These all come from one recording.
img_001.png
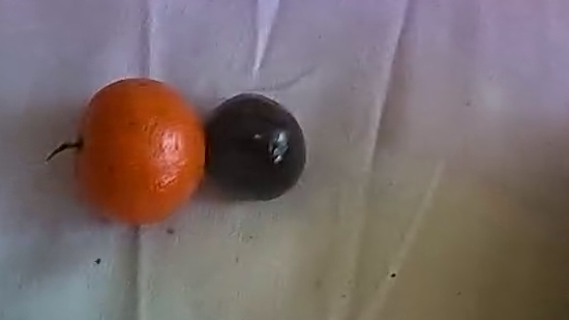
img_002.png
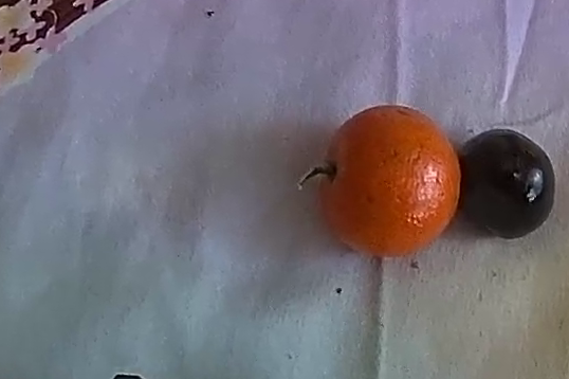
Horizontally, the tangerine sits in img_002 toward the right.
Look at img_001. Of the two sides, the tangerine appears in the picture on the left.
